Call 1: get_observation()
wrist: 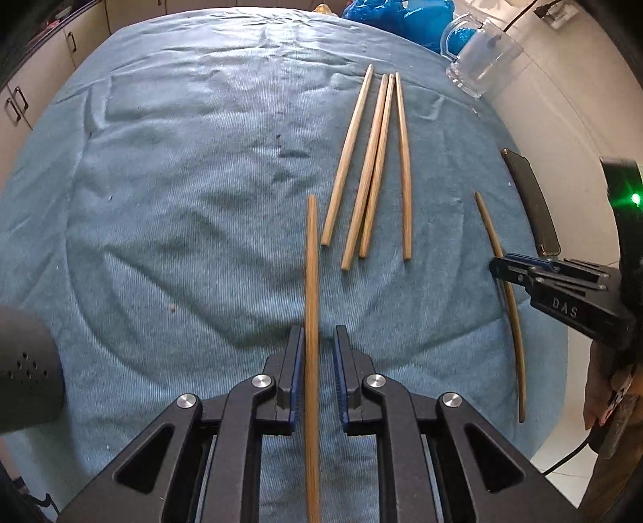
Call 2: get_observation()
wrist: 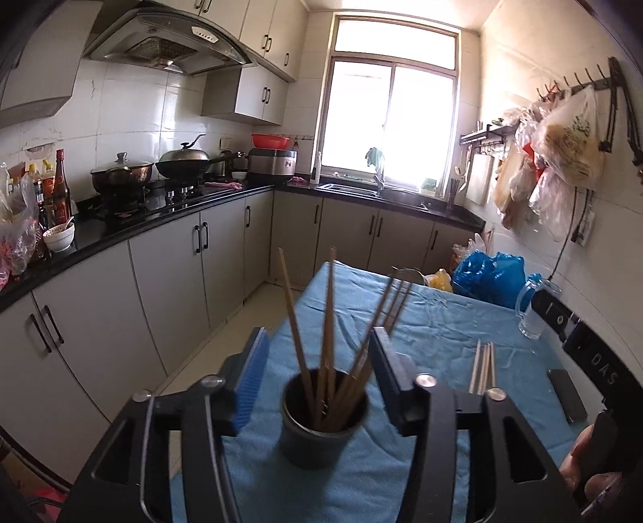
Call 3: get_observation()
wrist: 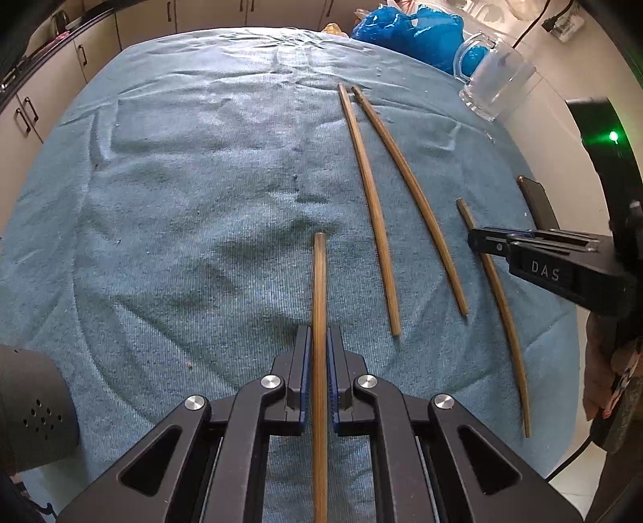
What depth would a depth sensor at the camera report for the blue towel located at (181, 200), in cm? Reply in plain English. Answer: Around 13.5 centimeters.
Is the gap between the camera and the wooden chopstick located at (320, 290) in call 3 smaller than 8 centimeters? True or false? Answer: False
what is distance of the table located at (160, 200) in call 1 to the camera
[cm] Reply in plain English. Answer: Roughly 12.4 centimeters.
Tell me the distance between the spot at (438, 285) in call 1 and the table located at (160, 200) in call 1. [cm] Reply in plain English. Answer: Close to 19.3 centimeters.
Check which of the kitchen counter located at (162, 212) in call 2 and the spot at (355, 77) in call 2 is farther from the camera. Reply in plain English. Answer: That's the spot at (355, 77) in call 2.
